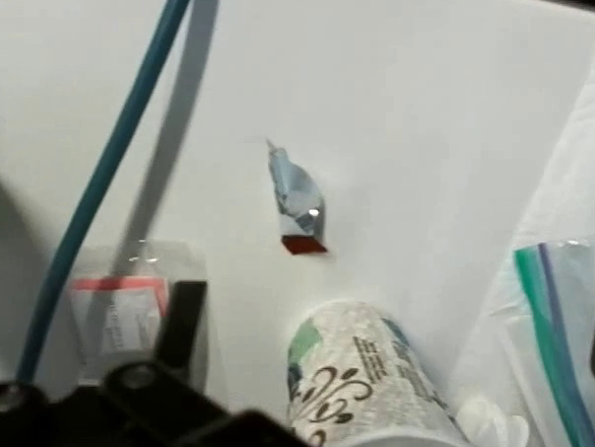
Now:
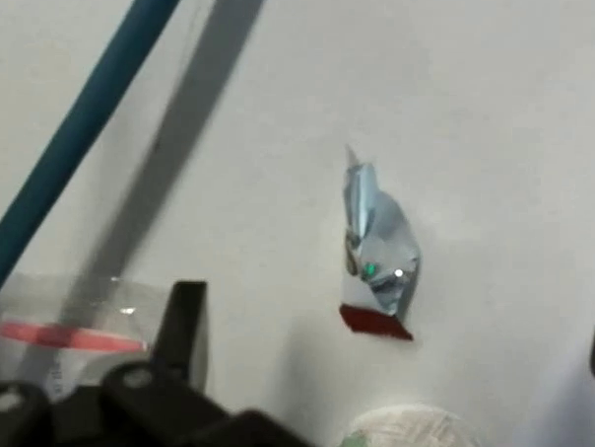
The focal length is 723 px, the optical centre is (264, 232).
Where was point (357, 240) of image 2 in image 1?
[284, 195]
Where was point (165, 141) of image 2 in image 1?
[161, 151]
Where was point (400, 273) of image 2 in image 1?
[313, 211]
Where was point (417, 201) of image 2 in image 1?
[314, 166]
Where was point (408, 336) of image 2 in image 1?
[325, 250]
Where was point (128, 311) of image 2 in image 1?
[152, 260]
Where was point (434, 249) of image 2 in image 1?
[330, 192]
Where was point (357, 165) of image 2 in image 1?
[274, 149]
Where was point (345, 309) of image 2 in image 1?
[284, 238]
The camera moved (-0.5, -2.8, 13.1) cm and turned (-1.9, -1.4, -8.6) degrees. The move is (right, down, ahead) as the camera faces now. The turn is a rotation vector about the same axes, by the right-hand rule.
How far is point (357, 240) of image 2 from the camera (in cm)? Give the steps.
Same point in image 1: (284, 195)
Lens distortion: small
Without the rotation = (284, 195) rotated by (1.9, 1.4, 8.6) degrees = (309, 176)
Parallax in y = 176 - 240 = -64 px
Pixels from centre = 176 - 232 = -56 px
Depth = (focal length * move down - pixels from centre * move ahead) / parallax = (723 * (-2.8) - (-56) * 13.1) / (-64) = (-2024.4 - (-733.6)) / (-64) = -1290.8 / (-64) = 20.2 cm
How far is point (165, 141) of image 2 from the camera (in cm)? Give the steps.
Same point in image 1: (161, 151)
Lens distortion: small
Without the rotation = (161, 151) rotated by (1.9, 1.4, 8.6) degrees = (194, 114)
Parallax in x = 194 - 165 = 29 px
Pixels from centre = 194 - 264 = -70 px
Depth = (focal length * move right - pixels from centre * move ahead) / parallax = (723 * (-0.5) - (-70) * 13.1) / 29 = (-361.5 - (-917)) / 29 = 555.5 / 29 = 19.2 cm
